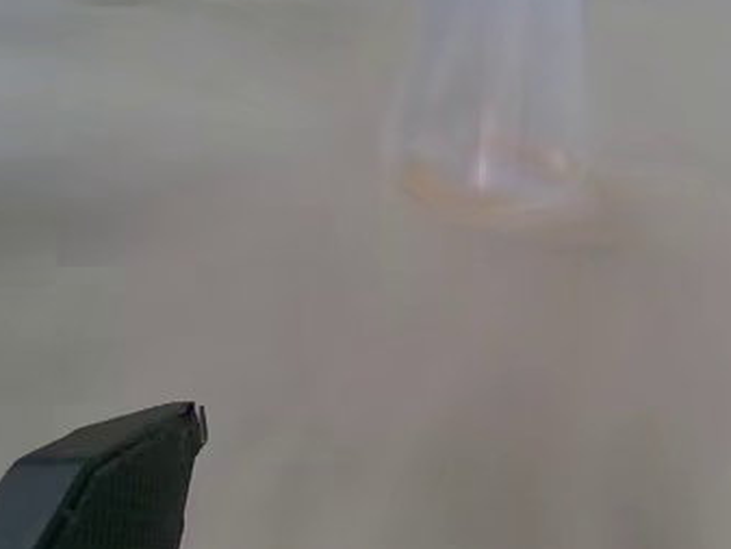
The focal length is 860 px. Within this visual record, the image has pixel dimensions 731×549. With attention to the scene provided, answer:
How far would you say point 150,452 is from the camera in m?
0.09

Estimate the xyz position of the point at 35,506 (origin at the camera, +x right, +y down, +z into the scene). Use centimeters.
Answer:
(-2.6, 1.9, 7.0)

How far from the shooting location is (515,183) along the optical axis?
0.35 meters

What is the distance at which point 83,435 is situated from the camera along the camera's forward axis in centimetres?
8.6

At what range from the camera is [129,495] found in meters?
0.08

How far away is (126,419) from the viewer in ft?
0.31

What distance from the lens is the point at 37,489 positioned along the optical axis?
0.237 ft

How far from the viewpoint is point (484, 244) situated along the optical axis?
1.021 ft

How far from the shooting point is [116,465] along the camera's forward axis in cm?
7.8

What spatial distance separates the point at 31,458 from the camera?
3.05 inches
